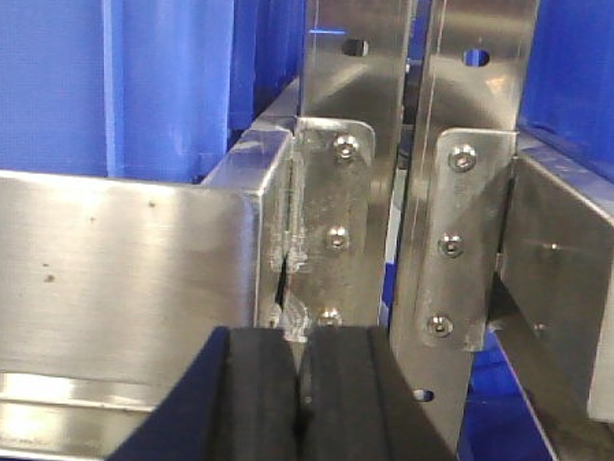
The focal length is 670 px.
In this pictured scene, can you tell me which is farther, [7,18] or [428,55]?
[428,55]

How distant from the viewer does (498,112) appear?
13.06 inches

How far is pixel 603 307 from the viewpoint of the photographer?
23.3 cm

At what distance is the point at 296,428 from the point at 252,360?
0.016m

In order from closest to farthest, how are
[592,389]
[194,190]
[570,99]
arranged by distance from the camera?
1. [194,190]
2. [592,389]
3. [570,99]

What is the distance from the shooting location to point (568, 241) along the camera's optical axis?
0.274m

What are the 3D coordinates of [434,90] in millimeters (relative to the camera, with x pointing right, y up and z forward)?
(58, 64, 309)

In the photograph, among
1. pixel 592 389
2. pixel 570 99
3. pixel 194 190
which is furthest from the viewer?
pixel 570 99

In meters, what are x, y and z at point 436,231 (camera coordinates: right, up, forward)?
(0.063, 0.000, 0.331)

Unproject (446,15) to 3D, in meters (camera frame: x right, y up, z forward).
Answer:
(0.061, 0.094, 0.294)

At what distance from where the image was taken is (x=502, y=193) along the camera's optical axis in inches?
13.58

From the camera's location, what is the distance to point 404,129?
1.123ft

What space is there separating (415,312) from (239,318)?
165 millimetres

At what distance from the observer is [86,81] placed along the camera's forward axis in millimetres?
239

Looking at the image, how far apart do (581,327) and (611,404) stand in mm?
27

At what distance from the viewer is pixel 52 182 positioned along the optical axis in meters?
0.209

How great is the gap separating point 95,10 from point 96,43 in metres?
0.011

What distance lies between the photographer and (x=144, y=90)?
242 mm

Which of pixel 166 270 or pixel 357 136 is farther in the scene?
pixel 357 136

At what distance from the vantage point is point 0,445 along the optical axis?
24.9cm

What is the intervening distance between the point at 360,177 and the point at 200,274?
5.86 inches

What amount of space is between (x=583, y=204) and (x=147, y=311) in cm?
16.4

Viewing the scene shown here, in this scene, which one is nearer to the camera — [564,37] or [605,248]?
[605,248]
